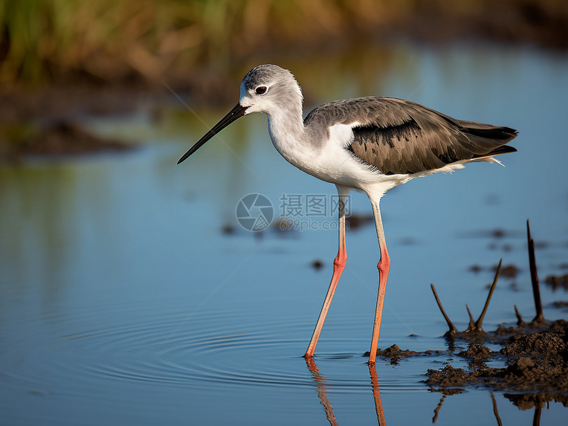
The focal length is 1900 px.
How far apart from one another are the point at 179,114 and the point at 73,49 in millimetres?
2251

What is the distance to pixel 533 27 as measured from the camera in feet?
159

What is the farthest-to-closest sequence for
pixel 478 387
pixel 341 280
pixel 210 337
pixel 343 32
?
1. pixel 343 32
2. pixel 341 280
3. pixel 210 337
4. pixel 478 387

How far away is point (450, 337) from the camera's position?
13.9 meters

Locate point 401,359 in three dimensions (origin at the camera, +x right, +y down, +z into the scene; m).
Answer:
(0.81, 1.02, 13.16)

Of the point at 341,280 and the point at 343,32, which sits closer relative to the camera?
the point at 341,280

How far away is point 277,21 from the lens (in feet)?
135

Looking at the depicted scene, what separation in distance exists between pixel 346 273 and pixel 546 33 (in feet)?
103

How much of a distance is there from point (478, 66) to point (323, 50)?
4057mm

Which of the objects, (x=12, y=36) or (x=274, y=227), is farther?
(x=12, y=36)

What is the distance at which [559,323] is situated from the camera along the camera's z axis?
45.2 feet

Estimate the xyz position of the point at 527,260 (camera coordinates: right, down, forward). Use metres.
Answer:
(2.23, 0.44, 17.40)

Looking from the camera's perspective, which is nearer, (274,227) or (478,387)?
(478,387)

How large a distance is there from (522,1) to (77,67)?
22457mm

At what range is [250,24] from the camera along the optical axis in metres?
39.6

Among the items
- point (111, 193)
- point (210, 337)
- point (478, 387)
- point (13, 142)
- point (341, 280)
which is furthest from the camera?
point (13, 142)

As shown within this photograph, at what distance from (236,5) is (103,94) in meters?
7.81

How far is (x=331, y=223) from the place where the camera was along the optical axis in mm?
20513

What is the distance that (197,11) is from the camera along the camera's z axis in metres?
35.4

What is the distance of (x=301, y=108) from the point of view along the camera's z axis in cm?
1402

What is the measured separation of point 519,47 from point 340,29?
440 cm

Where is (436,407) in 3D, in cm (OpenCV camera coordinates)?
(91, 117, 1141)

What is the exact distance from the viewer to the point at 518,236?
18.9 metres
